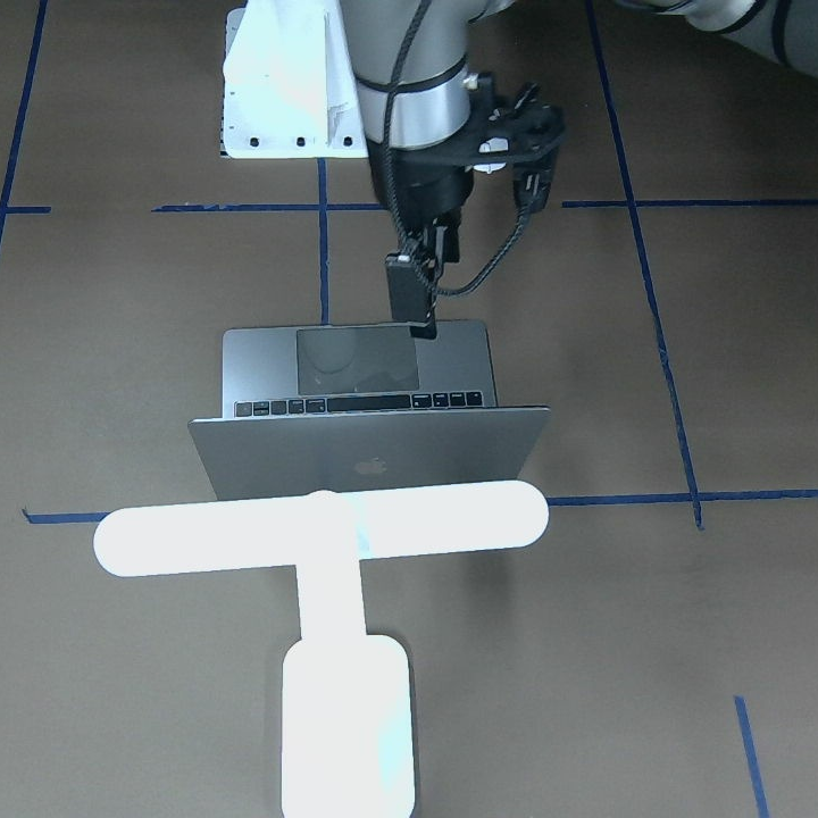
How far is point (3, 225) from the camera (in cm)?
96.6
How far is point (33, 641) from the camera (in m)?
0.77
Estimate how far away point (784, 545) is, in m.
0.84
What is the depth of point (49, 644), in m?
0.77
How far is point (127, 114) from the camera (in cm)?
105.0
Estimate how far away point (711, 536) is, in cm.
84.3
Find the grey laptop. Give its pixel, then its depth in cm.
(322, 406), 87.5 cm
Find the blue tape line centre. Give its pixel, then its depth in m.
(324, 256), 0.965 m
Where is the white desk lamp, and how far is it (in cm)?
(348, 731), 42.7 cm
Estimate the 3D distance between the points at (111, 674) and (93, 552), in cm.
34.8
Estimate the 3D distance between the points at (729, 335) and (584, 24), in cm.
53.5
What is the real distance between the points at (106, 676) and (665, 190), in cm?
88.5
